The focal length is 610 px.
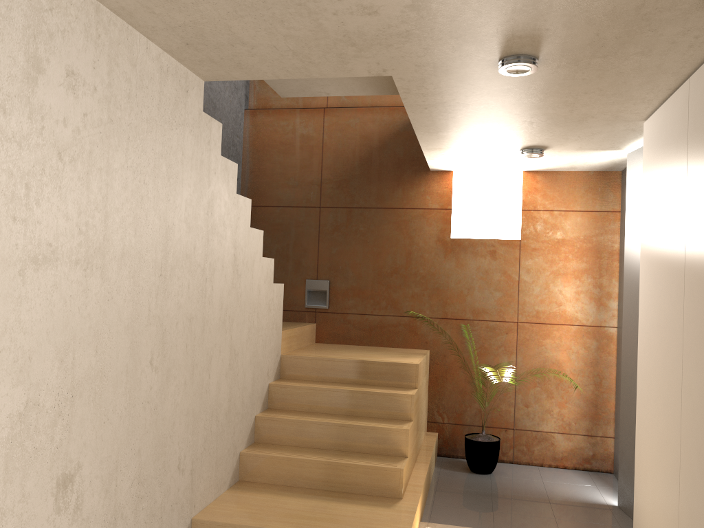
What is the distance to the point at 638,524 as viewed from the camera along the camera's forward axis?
11.3ft

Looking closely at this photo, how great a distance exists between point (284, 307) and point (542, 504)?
2.74m

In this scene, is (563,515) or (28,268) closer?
(28,268)

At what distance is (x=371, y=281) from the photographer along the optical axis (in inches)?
218

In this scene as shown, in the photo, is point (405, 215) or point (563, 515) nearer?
point (563, 515)

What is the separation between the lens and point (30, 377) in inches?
80.2

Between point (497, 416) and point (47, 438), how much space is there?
396cm

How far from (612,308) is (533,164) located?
138 centimetres

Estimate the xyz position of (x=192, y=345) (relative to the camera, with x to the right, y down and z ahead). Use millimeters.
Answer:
(-836, 426, 3187)

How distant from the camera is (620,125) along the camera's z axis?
12.3 feet

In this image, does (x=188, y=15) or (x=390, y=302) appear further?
(x=390, y=302)

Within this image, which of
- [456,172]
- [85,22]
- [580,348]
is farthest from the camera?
[456,172]

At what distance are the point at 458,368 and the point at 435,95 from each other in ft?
9.17

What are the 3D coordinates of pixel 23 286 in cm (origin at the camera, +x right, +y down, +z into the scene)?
(-107, 7, 199)

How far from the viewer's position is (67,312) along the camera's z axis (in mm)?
2210

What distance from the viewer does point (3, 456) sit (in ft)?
6.33

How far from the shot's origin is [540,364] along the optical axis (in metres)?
5.21

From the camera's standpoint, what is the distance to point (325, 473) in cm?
377

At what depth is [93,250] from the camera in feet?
7.69

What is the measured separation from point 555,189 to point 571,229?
370 mm

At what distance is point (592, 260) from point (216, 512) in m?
3.59

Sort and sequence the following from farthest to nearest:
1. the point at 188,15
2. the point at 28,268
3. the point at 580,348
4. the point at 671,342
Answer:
1. the point at 580,348
2. the point at 671,342
3. the point at 188,15
4. the point at 28,268

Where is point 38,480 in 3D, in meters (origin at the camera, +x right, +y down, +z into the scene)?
(-1.07, 0.74, 2.09)
